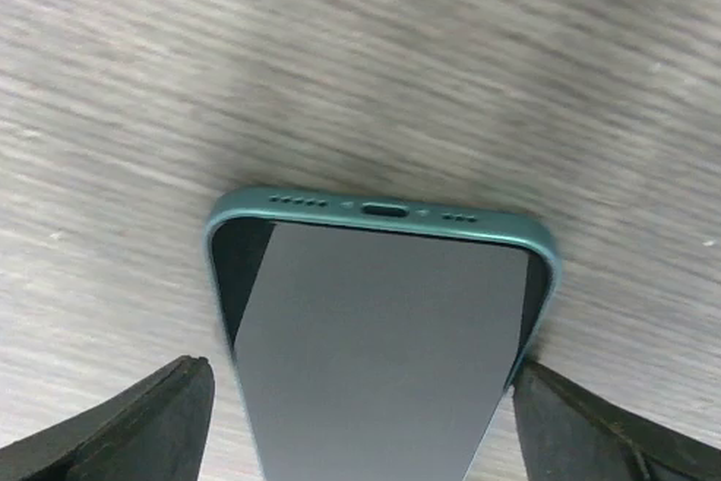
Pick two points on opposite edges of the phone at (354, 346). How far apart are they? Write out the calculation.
True size ≈ 7.3 cm
Endpoints: (224, 330), (516, 366)
Apparent size = √((516 - 224)² + (366 - 330)²) = 294 px
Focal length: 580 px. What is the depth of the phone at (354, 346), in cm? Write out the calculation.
Depth = focal length × true size / apparent size = 580 × 7.3 / 294 = 14.4 cm
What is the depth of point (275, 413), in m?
0.173
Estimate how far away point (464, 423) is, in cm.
16.8
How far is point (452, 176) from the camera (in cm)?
10.4
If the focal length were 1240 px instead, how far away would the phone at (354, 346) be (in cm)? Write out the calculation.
Depth = focal length × true size / apparent size = 1240 × 7.3 / 294 = 30.8 cm
